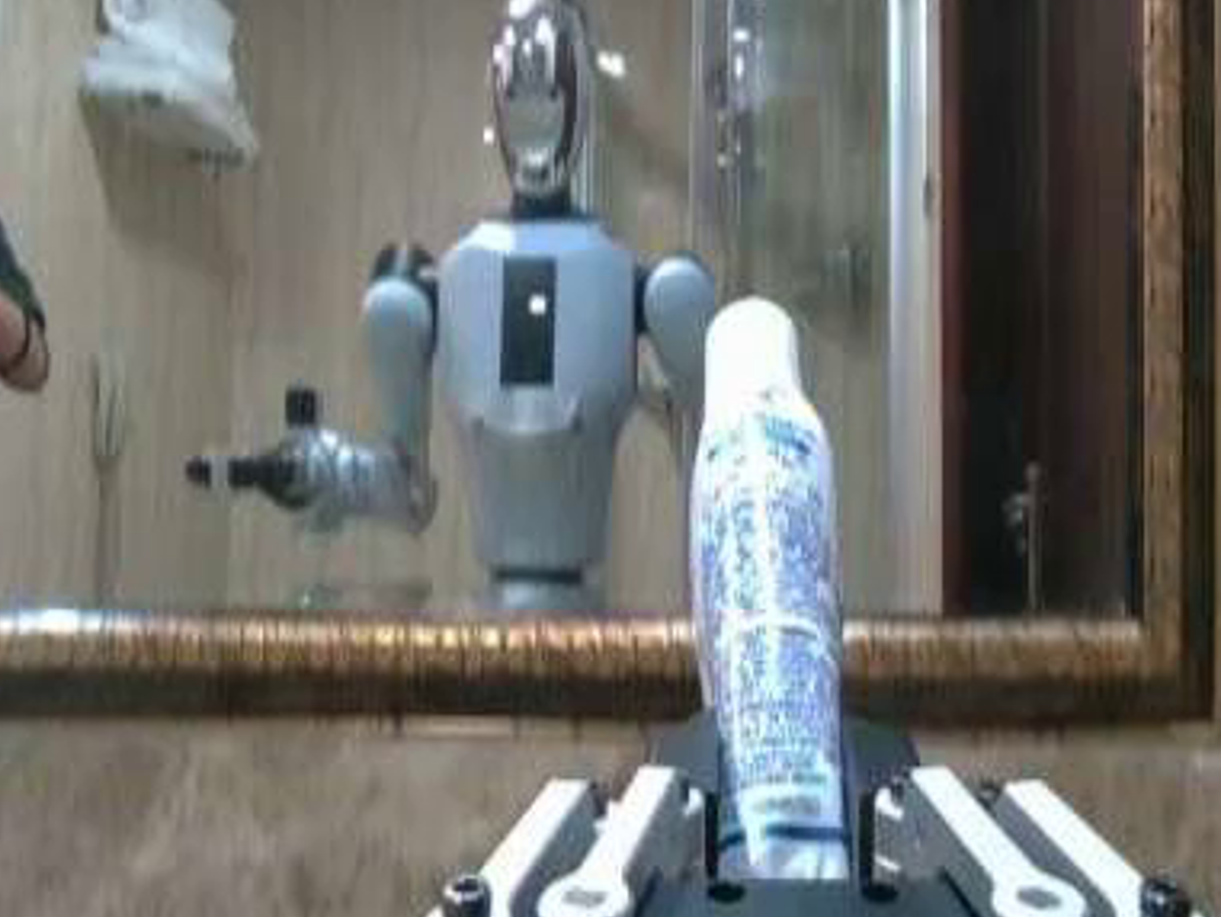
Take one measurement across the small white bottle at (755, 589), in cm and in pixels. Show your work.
True size ≈ 3.2 cm
Edge pixels: (694, 592), (838, 586)
Size in pixels = √((838 − 694)² + (592 − 586)²) = 144 px
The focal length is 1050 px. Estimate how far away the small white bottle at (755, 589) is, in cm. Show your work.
Depth = focal length × true size / size in pixels = 1050 × 3.2 / 144 = 23.3 cm
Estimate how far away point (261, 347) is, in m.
2.873
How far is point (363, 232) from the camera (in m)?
2.737
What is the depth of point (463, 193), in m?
2.829
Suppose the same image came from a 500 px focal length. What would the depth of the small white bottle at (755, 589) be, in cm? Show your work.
Depth = focal length × true size / size in pixels = 500 × 3.2 / 144 = 11.1 cm
